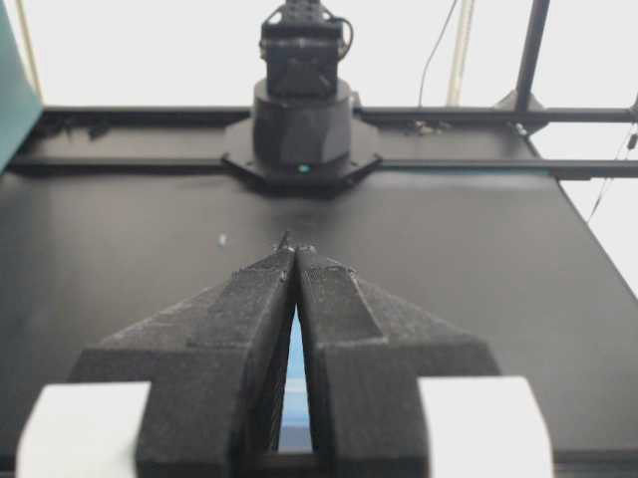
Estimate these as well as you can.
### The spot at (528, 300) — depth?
Approx. 48.9 cm.

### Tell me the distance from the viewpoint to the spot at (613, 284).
Approx. 51.0 cm.

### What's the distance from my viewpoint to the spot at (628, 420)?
Approx. 38.3 cm.

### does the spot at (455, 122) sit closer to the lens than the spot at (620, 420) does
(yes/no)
No.

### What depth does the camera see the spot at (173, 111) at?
Approx. 82.3 cm.

